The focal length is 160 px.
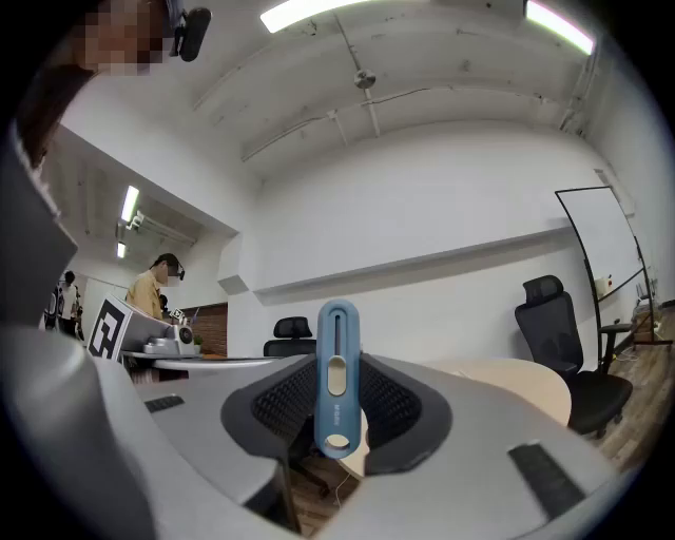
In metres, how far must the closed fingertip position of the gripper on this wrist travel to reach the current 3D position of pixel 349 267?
1.067

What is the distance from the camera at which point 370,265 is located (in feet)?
3.664

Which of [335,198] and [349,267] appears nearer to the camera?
[349,267]

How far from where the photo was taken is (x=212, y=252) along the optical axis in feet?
6.485

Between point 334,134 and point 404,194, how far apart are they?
1112mm

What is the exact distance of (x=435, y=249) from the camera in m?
0.984

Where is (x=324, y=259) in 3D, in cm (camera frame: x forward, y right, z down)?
(125.7, -10.0, -7.7)

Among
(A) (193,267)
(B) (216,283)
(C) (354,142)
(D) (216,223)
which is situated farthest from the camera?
(A) (193,267)

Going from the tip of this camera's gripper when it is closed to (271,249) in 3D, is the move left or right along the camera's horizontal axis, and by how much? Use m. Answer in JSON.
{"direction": "left", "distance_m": 0.637}

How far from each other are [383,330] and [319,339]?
1136mm

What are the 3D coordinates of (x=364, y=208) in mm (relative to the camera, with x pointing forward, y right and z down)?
(1257, 229, -510)

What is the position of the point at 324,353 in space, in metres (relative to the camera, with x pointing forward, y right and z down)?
(0.095, -0.008, 0.054)

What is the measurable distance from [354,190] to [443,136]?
1.196 m

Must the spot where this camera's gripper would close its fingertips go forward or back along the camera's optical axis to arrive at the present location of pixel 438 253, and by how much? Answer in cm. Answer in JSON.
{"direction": "forward", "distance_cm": 88.2}

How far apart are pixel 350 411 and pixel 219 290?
2206 millimetres

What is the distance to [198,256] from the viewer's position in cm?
213.7

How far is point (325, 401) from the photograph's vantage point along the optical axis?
0.273 ft

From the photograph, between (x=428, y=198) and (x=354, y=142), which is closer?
(x=428, y=198)

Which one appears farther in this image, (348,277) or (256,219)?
(256,219)

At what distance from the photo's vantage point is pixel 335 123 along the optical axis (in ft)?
4.440

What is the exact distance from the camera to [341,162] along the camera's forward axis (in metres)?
1.500

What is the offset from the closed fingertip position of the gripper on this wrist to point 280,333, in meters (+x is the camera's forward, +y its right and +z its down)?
(1.130, -0.469, 0.485)

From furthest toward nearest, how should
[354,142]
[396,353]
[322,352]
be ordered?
[354,142] → [396,353] → [322,352]

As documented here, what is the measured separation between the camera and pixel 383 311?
1138 mm

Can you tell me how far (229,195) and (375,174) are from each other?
1.486m

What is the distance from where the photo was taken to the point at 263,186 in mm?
1880

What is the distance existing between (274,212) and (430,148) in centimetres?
175.8
